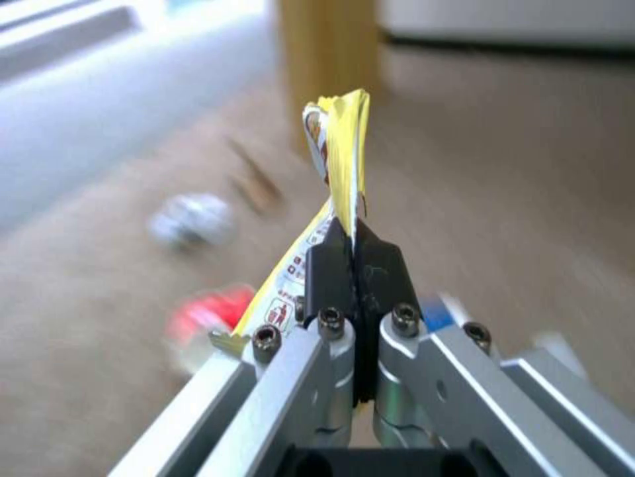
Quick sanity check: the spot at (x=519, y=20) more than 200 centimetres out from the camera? No.
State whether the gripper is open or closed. The gripper is closed, with its black tips pinched together.
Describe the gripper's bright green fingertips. The fingertips are black, not green.
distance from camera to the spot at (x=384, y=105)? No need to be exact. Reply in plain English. Somewhere near 104 centimetres.
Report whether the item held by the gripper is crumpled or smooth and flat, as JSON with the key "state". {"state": "crumpled"}
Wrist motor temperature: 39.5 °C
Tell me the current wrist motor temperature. The wrist motor temperature is 39.5 °C.
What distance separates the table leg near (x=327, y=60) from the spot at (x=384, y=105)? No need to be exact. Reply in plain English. The distance is about 36 centimetres.
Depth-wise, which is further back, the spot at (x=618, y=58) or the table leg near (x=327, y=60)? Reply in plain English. The spot at (x=618, y=58), I'd say.
